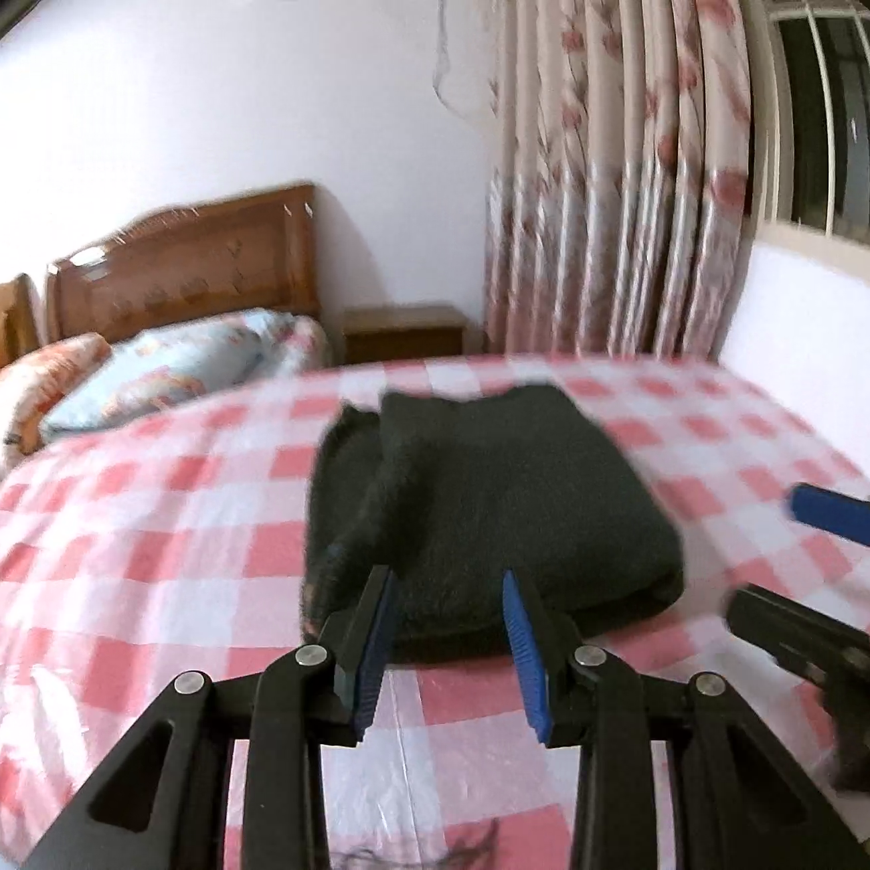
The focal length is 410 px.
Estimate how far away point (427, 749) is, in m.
0.163
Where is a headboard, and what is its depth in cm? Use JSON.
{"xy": [181, 264], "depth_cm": 129.9}
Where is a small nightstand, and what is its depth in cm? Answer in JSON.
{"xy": [385, 333], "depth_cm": 146.3}
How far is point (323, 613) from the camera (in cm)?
15.4
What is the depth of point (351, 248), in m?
1.538
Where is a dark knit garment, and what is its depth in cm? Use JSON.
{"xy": [442, 490], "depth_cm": 21.6}
